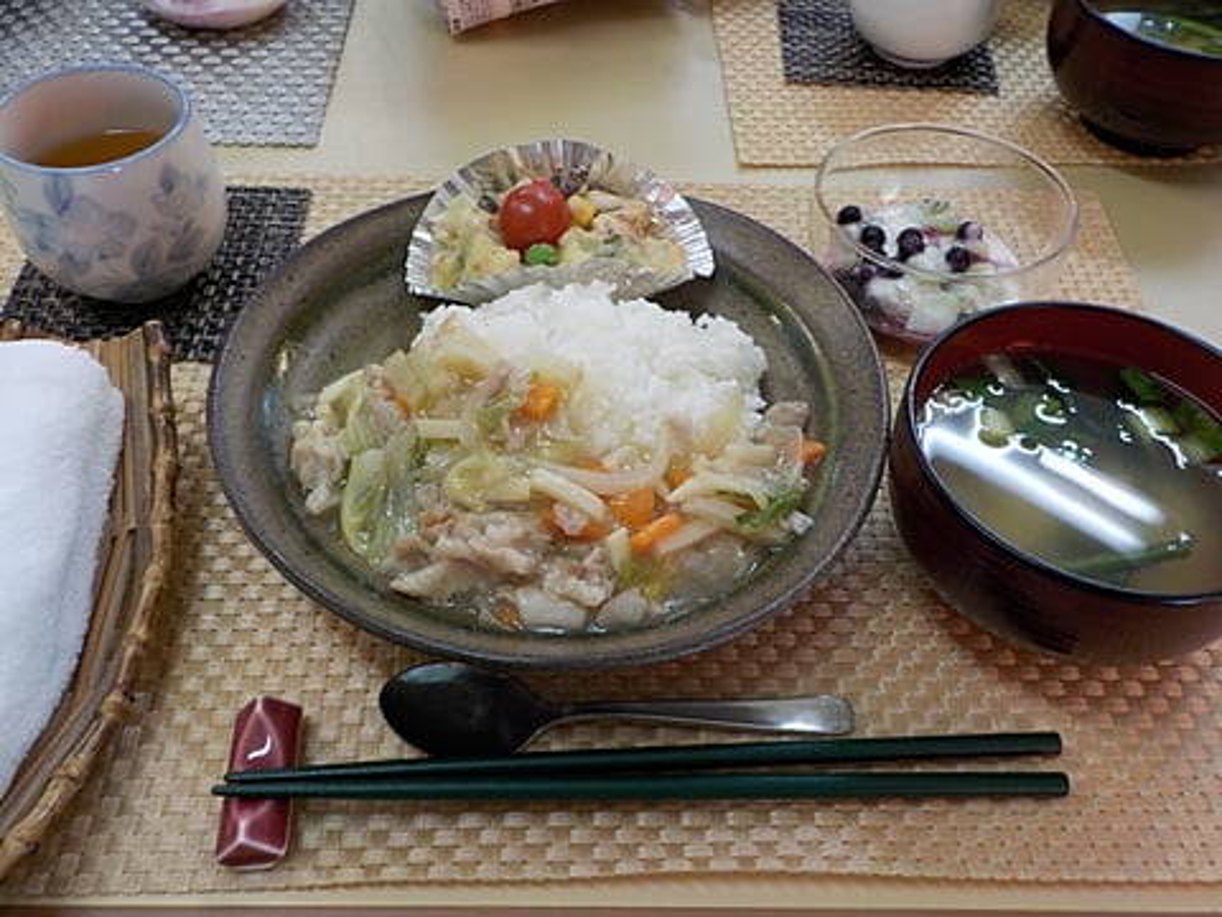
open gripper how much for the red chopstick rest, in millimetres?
19mm
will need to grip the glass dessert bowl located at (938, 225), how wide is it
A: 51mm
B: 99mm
B
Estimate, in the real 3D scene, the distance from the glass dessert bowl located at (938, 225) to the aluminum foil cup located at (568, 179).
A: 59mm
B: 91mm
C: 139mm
C
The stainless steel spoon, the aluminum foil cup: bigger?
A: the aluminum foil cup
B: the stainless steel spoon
B
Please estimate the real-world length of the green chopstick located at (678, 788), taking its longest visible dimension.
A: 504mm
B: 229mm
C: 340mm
B
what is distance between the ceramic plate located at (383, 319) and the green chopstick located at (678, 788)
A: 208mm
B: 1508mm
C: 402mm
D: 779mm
A
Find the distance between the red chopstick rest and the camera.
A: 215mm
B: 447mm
B
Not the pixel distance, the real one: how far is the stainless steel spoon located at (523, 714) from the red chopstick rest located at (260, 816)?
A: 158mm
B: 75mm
B
